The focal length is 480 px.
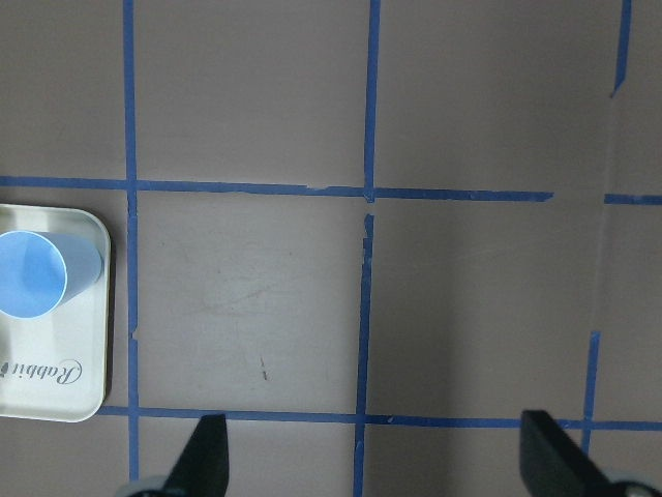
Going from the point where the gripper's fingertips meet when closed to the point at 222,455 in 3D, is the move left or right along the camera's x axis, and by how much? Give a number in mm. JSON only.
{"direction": "left", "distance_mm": 45}

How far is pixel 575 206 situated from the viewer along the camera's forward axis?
1.583 feet

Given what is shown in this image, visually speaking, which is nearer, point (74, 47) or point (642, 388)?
point (74, 47)

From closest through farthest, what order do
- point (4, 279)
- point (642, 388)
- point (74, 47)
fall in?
point (4, 279) → point (74, 47) → point (642, 388)

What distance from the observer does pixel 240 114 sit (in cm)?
47.4

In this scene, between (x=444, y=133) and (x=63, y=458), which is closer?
(x=444, y=133)

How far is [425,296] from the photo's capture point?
1.618ft

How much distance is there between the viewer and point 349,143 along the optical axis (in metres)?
0.476

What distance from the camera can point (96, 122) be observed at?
47.5 cm

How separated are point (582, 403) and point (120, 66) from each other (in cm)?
58.3

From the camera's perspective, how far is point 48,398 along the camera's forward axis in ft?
1.656

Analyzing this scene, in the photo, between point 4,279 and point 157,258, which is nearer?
point 4,279

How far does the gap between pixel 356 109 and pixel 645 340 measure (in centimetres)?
38.2

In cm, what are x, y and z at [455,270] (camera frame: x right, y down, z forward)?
(12.4, 2.1, 49.0)

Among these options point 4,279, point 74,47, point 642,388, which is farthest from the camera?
point 642,388

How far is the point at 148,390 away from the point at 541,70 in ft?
1.687

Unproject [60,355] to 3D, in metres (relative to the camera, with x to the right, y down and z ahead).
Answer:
(-0.285, 0.110, 0.500)

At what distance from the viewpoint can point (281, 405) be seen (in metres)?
0.507

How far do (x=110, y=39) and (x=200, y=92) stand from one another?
0.328ft

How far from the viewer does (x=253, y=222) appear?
0.486m

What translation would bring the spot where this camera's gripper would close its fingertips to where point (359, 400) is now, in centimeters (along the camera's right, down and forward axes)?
(1.5, 10.0, 34.5)

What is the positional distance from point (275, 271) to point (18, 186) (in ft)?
0.895

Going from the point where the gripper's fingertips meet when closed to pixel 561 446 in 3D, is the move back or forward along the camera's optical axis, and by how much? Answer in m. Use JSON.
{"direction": "back", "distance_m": 0.038}

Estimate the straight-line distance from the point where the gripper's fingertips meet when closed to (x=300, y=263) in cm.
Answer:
33.6

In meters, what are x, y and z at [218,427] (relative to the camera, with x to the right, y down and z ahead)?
(-0.033, 0.051, 0.137)

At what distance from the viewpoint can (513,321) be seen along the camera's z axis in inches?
19.51

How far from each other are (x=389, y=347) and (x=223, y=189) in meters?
0.234
